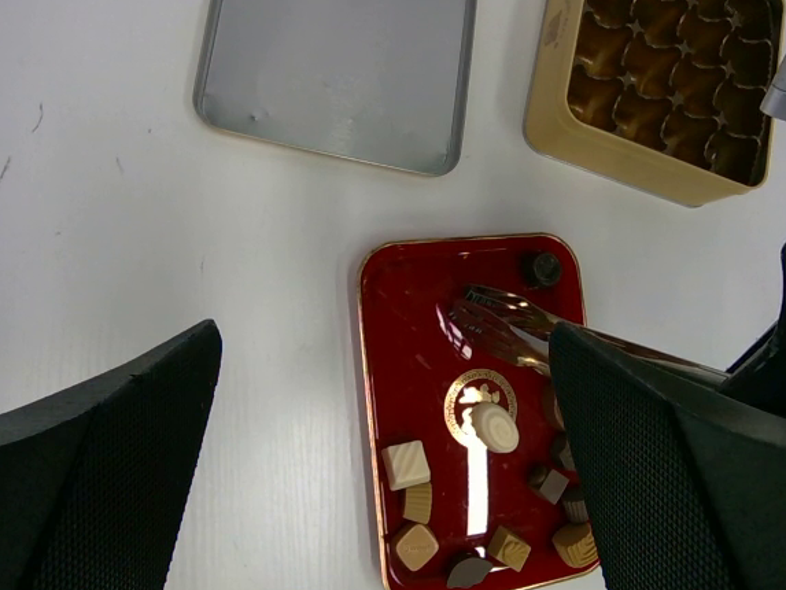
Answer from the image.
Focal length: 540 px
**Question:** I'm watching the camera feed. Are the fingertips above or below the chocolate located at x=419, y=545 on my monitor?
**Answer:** Above.

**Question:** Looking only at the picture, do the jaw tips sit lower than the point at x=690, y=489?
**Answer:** No.

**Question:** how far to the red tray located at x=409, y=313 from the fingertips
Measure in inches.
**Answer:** 8.8 inches.

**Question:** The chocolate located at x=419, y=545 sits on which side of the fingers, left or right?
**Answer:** Right.

